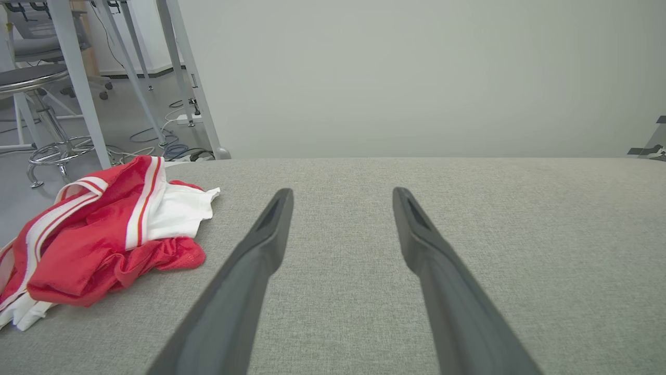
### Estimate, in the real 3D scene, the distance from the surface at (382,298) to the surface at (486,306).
0.194 metres

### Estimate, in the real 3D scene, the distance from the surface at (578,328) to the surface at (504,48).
0.545 metres

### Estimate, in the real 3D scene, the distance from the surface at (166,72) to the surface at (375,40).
3.170 metres

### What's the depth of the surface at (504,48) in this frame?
0.531 metres

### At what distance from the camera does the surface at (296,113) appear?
0.666 metres

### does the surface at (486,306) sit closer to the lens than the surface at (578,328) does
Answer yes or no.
yes

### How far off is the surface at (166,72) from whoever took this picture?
2.851 metres

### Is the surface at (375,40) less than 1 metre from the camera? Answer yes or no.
yes

